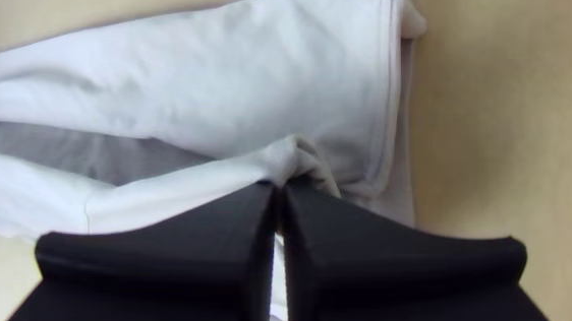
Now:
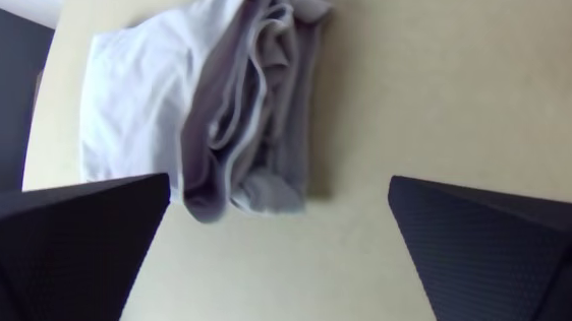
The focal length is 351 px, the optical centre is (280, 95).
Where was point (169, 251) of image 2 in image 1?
out of view
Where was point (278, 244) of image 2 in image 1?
hidden
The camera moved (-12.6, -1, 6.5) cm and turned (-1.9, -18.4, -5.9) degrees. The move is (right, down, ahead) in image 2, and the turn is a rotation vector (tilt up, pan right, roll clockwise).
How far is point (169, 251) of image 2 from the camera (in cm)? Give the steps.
Match in image 1: out of view, so can't triangulate
Depth ≈ 30.0 cm
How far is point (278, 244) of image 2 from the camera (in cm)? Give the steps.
Match in image 1: hidden, so can't triangulate
Depth ≈ 24.4 cm
